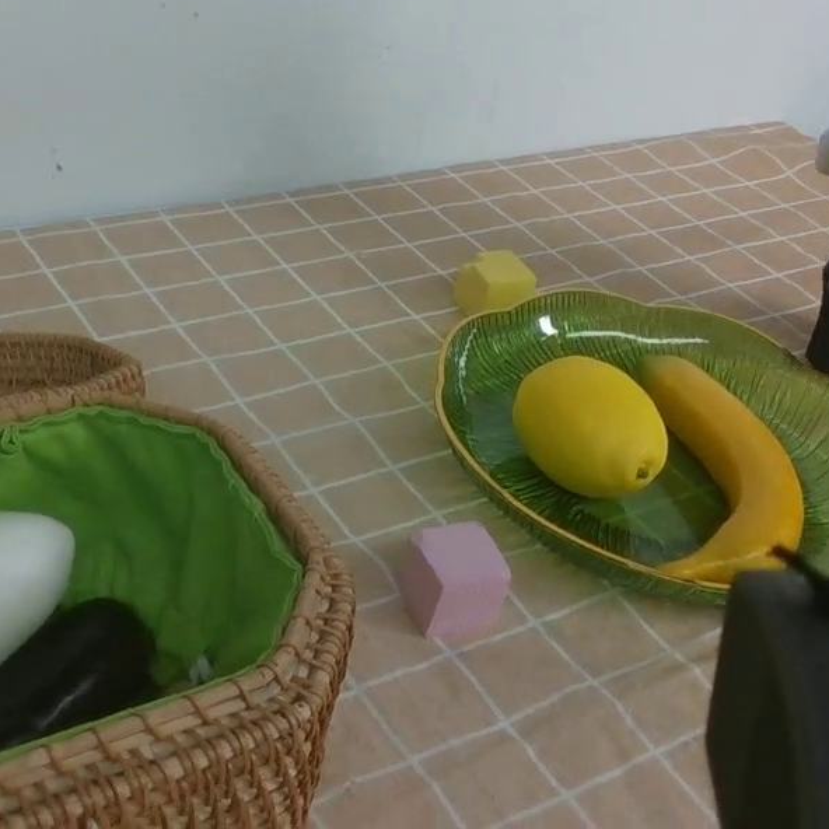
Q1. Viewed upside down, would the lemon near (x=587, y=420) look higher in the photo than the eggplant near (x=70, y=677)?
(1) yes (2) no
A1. 2

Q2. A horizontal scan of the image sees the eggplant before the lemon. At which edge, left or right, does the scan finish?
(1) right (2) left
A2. 1

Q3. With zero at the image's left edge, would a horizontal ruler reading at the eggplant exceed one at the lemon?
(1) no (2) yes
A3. 1

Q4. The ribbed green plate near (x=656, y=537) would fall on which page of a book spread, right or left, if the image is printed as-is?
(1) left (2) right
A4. 2

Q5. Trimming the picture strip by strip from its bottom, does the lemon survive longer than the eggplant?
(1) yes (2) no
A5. 1

